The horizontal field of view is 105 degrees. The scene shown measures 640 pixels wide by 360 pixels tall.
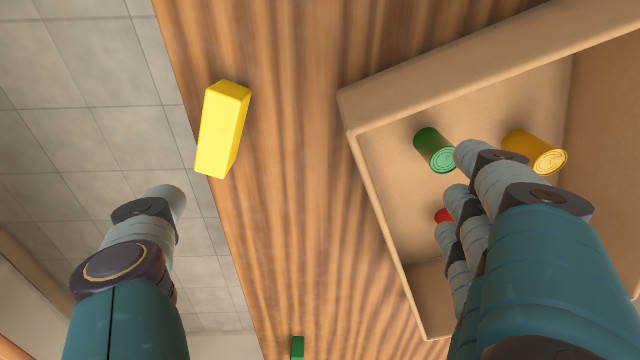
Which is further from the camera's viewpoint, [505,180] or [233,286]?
[233,286]

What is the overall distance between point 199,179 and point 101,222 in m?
0.786

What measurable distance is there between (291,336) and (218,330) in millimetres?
1758

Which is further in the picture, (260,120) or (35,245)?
(35,245)

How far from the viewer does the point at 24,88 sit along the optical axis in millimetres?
1170

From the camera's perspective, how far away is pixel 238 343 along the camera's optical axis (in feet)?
7.354

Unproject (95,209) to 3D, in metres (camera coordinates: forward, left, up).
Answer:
(1.558, 1.404, -0.185)

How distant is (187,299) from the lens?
207.3cm

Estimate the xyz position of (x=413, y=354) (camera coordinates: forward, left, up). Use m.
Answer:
(1.101, -0.413, -0.771)

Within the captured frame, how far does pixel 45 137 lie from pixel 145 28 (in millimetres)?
852

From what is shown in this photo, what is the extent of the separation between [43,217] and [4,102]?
762 millimetres

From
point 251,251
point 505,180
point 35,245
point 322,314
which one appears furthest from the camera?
point 35,245

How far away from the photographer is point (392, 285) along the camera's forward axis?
2.740ft

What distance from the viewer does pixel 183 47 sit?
0.453 metres

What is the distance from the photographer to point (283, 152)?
56.8 centimetres

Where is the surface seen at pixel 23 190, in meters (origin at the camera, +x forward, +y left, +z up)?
(1.476, 1.757, -0.062)

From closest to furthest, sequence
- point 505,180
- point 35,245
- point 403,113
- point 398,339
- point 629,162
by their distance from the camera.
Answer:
point 505,180 < point 403,113 < point 629,162 < point 398,339 < point 35,245

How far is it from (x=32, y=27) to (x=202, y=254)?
4.705 ft

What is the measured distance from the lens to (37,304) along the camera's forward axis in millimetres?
1866

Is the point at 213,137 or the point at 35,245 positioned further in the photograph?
the point at 35,245

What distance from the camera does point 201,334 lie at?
91.15 inches

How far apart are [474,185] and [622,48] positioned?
1.555 ft

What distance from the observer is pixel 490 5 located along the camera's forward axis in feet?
1.393
